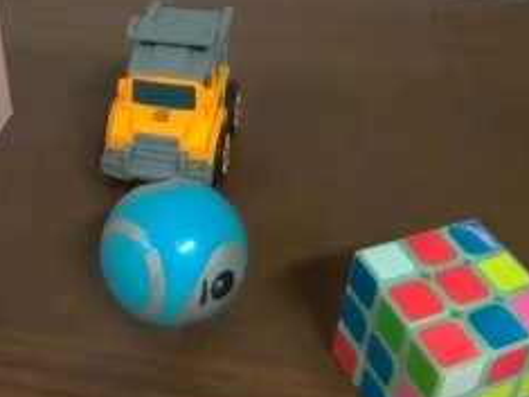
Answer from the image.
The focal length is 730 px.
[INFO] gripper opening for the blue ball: 2.2 inches
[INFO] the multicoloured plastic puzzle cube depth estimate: 9.4 inches
